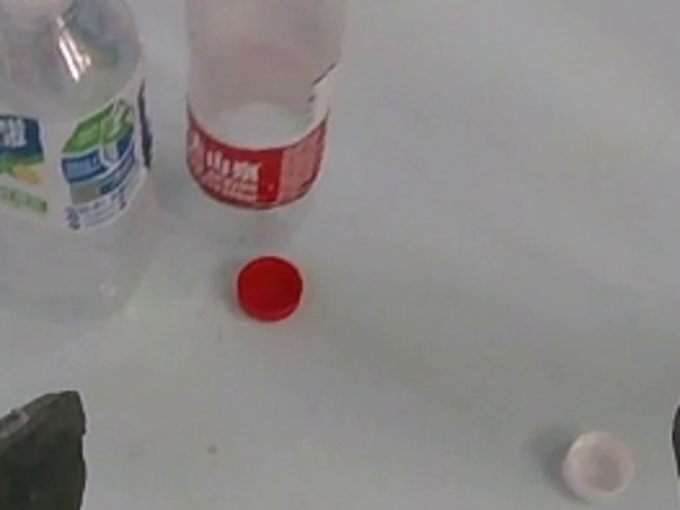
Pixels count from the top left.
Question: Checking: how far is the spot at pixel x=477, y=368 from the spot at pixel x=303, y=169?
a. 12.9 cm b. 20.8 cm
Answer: a.

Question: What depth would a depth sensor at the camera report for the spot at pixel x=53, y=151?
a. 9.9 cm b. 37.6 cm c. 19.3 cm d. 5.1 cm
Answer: b.

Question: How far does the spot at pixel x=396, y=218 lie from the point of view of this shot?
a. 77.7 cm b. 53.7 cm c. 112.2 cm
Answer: b.

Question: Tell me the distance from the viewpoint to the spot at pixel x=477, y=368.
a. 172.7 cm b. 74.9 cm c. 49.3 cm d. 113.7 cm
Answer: c.

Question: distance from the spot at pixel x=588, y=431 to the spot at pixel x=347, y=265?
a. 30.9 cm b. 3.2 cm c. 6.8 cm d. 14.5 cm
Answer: d.

